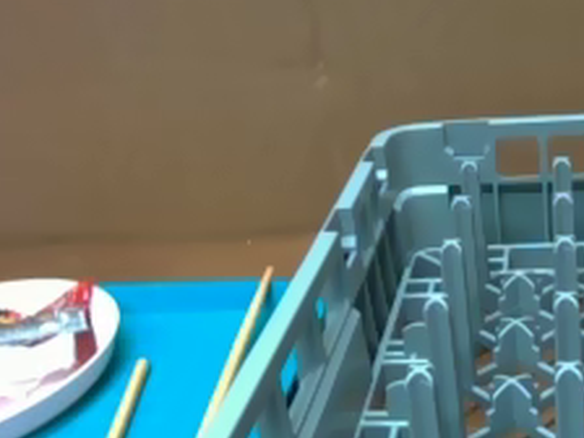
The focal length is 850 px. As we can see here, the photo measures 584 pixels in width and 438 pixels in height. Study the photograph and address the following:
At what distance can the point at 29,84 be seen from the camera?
27.06 inches

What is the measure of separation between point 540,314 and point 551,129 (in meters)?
0.130

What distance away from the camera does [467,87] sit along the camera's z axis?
589mm

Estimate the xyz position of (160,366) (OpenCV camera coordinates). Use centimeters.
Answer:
(-7.2, 8.5, 51.4)

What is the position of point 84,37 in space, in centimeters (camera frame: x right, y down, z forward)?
(-14.2, -12.9, 65.9)

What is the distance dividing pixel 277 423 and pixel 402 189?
25.2cm

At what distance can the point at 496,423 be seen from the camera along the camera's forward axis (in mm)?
375

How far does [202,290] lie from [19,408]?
0.147m

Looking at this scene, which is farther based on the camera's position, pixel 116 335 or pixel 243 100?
pixel 243 100

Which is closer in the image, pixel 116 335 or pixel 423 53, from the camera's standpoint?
pixel 116 335

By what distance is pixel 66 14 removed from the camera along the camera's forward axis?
655mm

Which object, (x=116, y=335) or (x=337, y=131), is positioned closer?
(x=116, y=335)

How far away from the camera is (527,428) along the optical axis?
1.222 ft

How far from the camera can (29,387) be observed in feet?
1.546

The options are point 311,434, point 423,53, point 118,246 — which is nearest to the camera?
point 311,434

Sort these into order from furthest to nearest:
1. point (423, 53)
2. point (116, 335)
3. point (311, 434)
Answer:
point (423, 53) → point (116, 335) → point (311, 434)

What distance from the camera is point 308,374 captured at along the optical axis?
354 mm

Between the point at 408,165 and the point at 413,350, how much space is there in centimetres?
13.7

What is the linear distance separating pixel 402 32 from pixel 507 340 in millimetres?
256

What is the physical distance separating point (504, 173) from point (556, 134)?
44mm

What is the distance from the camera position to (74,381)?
477 millimetres

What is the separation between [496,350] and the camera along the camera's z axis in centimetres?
42.2

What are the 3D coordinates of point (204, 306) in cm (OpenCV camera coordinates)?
(-5.2, 5.7, 57.0)
